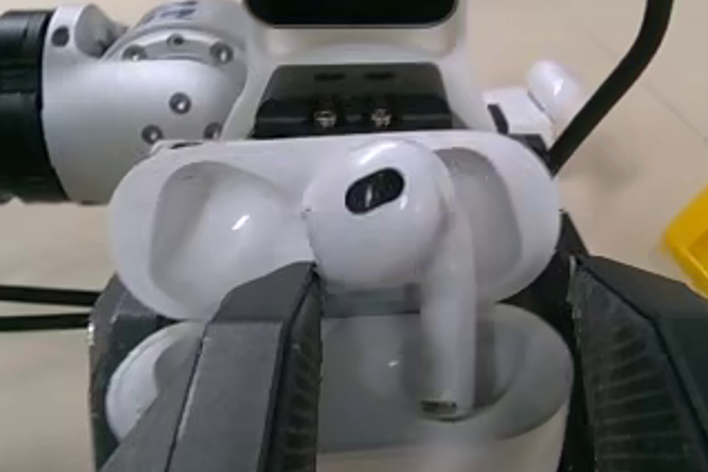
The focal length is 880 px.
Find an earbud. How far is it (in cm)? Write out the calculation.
Position in the image: (384, 219)
Endpoints: (356, 150), (460, 416)
Apparent size = √((460 − 356)² + (416 − 150)²) = 286 px
Real size ≈ 3.4 cm
Distance from the camera = focal length × real size ÷ apparent size = 880 × 3.4 ÷ 286 = 10.5 cm
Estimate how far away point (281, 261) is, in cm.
11.4
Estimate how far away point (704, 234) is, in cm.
32.4
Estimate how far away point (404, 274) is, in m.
0.100
